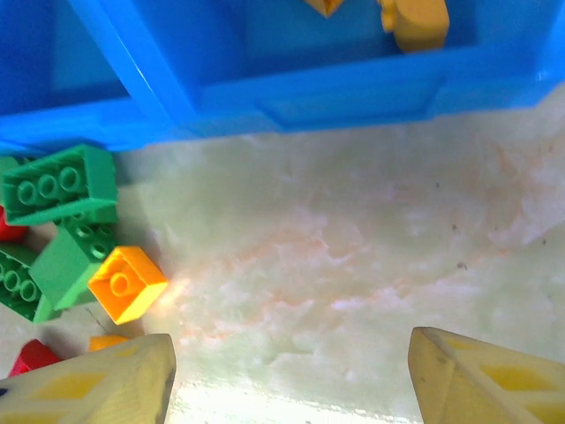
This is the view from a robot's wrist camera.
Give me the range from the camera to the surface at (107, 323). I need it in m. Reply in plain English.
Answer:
The range from the camera to the surface at (107, 323) is 0.224 m.
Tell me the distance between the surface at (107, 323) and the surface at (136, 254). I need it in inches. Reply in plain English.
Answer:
Straight-line distance, the surface at (107, 323) to the surface at (136, 254): 2.3 in.
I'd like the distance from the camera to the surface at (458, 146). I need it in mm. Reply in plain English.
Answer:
The surface at (458, 146) has a depth from the camera of 172 mm.
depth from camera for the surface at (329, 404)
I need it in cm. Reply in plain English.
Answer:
The range from the camera to the surface at (329, 404) is 18.1 cm.
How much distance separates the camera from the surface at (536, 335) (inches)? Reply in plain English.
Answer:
In camera coordinates, the surface at (536, 335) has a depth of 6.2 in.
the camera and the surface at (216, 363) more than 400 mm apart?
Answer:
No.
